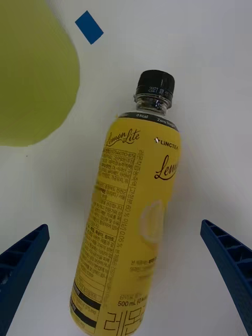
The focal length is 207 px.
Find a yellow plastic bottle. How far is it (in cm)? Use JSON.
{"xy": [132, 220], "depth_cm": 14.4}
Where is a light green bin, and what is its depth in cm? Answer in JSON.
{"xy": [31, 73], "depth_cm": 16.1}
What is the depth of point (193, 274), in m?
0.19
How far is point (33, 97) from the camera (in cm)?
17.6
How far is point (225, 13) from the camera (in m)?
0.19
